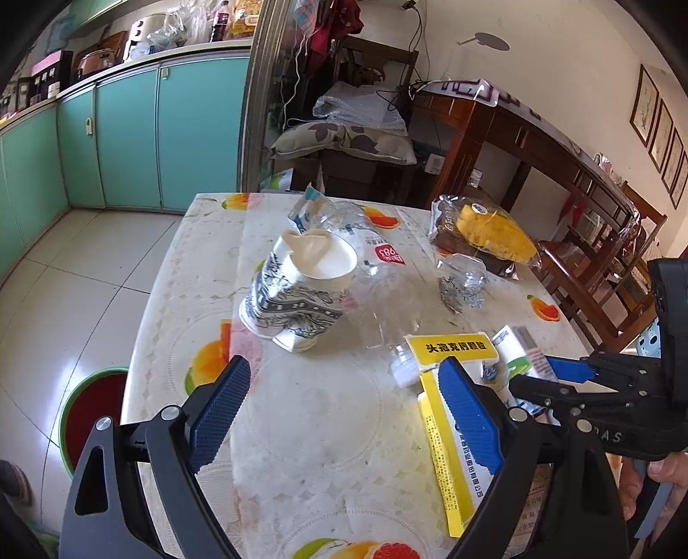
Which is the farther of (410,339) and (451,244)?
(451,244)

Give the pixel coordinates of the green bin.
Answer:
(92, 413)

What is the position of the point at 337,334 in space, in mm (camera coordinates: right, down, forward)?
(-6, 35, 209)

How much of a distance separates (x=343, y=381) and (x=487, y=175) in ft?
5.34

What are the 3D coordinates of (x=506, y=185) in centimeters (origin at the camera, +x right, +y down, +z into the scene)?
(103.0, -66.3, 135.8)

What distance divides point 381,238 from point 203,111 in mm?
940

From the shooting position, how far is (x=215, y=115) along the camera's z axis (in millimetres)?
717

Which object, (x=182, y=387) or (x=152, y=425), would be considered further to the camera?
(x=182, y=387)

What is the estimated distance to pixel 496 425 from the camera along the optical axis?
65 mm

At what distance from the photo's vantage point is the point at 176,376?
14.9cm

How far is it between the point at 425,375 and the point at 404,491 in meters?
0.08

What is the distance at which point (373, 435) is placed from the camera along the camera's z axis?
15.5 centimetres

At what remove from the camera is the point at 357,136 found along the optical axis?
0.77 m

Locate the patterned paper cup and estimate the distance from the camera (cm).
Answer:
(300, 293), 15.0 cm

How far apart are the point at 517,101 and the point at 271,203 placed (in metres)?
0.59

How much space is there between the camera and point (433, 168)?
41.36 inches

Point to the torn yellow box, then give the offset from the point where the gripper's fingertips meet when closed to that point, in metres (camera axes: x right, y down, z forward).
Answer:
[447, 430], offset (0.055, 0.039, -0.012)

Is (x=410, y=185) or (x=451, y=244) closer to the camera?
(x=451, y=244)

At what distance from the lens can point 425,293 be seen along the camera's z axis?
0.890 ft

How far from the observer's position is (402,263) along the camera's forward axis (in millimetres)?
213
